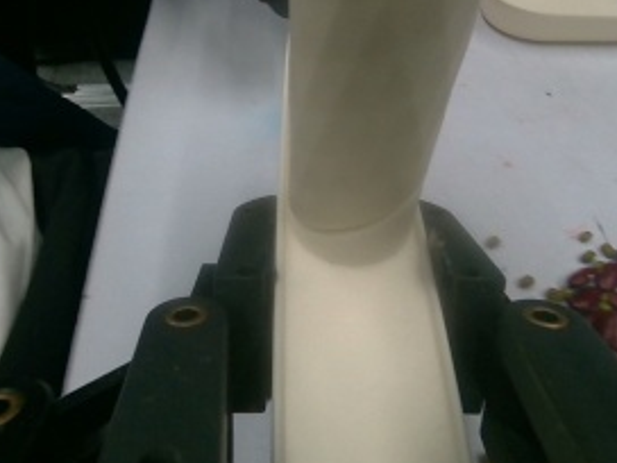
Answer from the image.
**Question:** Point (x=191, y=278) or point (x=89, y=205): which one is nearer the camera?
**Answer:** point (x=191, y=278)

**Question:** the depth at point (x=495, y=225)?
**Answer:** 8.1 inches

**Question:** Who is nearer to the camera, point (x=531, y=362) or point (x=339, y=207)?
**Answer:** point (x=531, y=362)

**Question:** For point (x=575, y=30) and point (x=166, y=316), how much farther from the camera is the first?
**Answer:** 8.2 inches

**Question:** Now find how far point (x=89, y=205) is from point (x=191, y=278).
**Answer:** 4.1 inches

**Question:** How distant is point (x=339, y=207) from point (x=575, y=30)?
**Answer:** 10.4 inches

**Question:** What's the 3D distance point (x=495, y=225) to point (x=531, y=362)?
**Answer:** 6.0 inches

